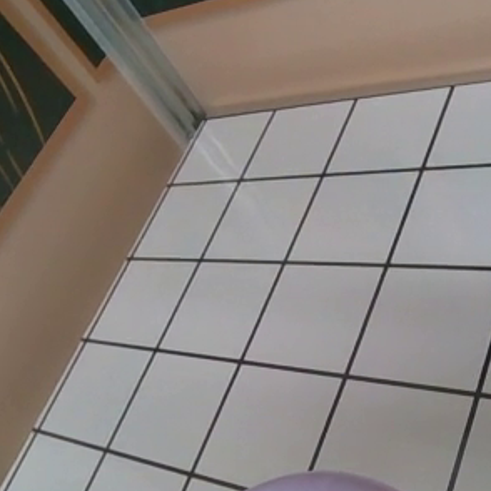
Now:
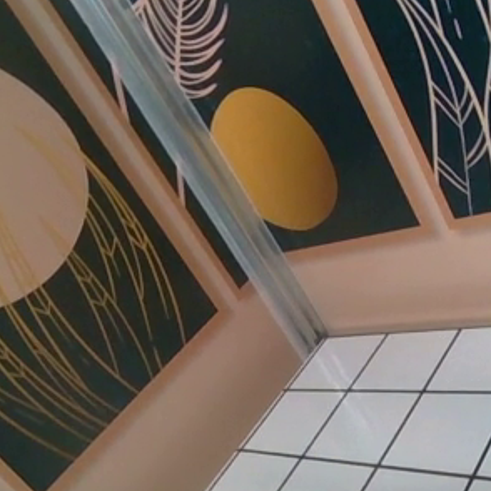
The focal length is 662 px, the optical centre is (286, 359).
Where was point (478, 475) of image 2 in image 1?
[392, 263]
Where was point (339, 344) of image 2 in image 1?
[222, 127]
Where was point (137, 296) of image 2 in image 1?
out of view
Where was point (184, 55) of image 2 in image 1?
out of view
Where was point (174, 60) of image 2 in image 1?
out of view
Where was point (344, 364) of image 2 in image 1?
[231, 150]
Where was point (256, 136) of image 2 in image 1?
out of view
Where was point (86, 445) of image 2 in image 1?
out of view
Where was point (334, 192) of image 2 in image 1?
out of view
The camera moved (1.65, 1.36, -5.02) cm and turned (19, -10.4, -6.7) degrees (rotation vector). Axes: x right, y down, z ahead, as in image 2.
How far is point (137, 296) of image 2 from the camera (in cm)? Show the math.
In image 1: out of view, so can't triangulate
Depth by eye ≈ 76.1 cm
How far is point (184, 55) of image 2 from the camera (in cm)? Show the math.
In image 1: out of view, so can't triangulate
Depth by eye ≈ 73.2 cm
